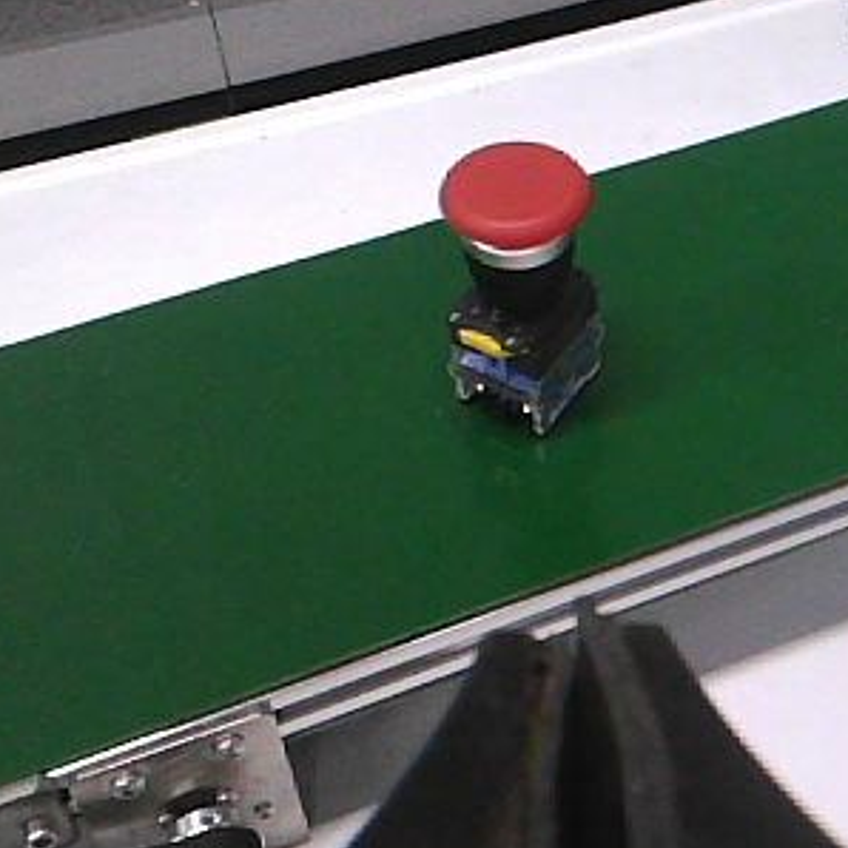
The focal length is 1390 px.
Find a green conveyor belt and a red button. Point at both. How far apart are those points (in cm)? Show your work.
Green conveyor belt: pixel (24, 556), depth ≈ 36.9 cm
Red button: pixel (510, 194), depth ≈ 33.2 cm
Gap across the image ≈ 15.8 cm
Depth gap = 36.9 − 33.2 = 3.7 cm
Straight-line distance = √(gap across the image² + depth gap²) = √(15.8² + 3.7²) = 16.2 cm
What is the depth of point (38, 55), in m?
0.563
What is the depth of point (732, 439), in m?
0.384
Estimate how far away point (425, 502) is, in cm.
37.5
